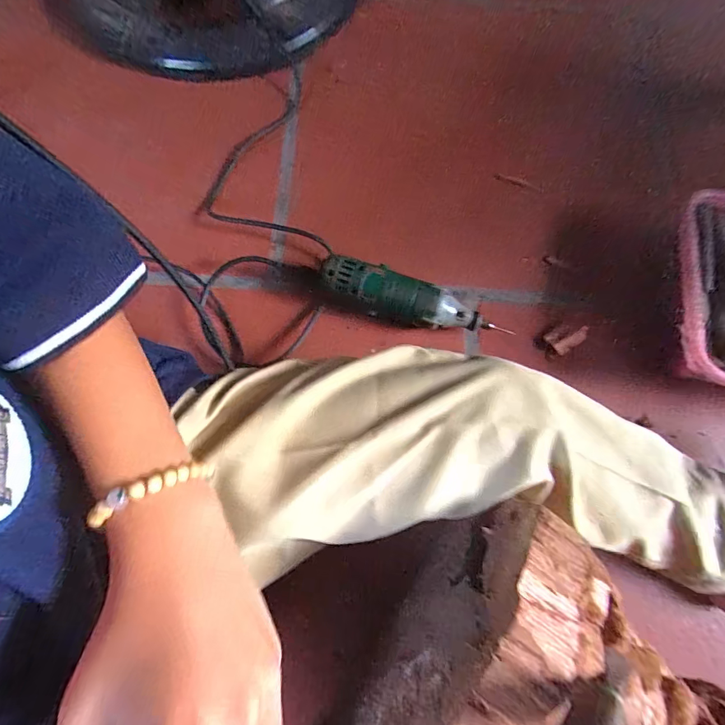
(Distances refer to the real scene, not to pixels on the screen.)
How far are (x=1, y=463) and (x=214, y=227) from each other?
47.2 centimetres

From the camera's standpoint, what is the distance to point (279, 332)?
1.784 feet

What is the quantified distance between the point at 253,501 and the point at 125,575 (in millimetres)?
119

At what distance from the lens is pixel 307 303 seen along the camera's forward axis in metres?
0.52

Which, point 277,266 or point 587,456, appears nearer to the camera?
point 587,456

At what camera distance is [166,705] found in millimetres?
137

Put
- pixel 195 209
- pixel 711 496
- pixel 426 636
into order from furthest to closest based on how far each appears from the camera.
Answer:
pixel 195 209, pixel 711 496, pixel 426 636

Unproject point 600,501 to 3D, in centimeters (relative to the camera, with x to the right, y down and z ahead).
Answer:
(20.6, 12.0, 35.5)

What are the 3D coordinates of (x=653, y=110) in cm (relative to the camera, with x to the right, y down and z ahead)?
(40.1, -34.9, 56.7)

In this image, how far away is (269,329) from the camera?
0.55 meters

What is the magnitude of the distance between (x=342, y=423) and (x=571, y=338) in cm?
34.5

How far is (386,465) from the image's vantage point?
0.30 metres

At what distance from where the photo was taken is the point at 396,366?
0.33 m

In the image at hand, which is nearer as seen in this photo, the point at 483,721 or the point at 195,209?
the point at 483,721

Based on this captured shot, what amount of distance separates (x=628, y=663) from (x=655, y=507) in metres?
0.15

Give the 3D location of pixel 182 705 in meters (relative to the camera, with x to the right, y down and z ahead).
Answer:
(-0.060, 0.115, 0.137)

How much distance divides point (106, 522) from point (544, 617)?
23.8 cm

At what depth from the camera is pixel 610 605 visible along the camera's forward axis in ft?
0.90

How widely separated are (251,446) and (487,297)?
14.34 inches

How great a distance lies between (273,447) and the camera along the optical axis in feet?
0.94

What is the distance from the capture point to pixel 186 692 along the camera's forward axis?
14.0 cm

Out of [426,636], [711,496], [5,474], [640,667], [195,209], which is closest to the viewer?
[5,474]

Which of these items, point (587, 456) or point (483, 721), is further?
point (587, 456)
